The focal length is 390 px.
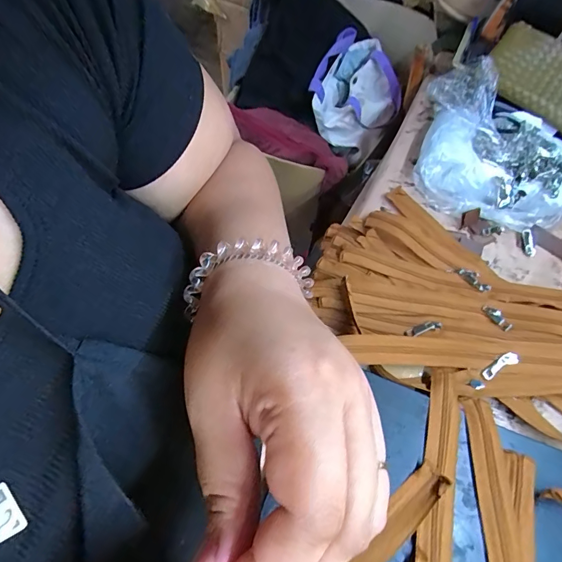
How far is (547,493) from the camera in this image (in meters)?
0.343

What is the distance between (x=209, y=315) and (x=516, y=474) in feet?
1.124

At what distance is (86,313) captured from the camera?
0.173 meters

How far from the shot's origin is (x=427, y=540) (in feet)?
1.057

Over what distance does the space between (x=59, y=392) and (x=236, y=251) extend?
105 millimetres

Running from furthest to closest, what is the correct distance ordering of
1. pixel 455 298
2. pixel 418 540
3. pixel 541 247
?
pixel 541 247, pixel 455 298, pixel 418 540

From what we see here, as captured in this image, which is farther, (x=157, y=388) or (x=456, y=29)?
(x=456, y=29)

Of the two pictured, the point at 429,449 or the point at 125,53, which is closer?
the point at 125,53

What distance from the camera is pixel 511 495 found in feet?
1.139

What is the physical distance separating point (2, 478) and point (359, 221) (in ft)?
1.479

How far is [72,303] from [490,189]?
51.9 centimetres

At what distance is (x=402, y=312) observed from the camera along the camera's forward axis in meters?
0.450

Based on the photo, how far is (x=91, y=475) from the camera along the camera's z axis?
154 millimetres

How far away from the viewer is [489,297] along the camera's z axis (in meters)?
0.455

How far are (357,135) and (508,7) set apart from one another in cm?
29.9

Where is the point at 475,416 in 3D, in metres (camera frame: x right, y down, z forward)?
(0.187, 0.130, 0.377)

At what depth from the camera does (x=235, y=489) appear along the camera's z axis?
13.9cm

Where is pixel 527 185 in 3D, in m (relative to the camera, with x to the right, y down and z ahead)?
(0.323, -0.125, 0.514)

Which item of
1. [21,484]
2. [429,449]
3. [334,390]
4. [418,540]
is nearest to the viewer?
[334,390]

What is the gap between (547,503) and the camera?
345 millimetres

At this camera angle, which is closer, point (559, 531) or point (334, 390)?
point (334, 390)

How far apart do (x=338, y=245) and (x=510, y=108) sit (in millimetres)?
331

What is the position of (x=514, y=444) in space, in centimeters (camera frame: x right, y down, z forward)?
(22.0, 15.4, 37.0)
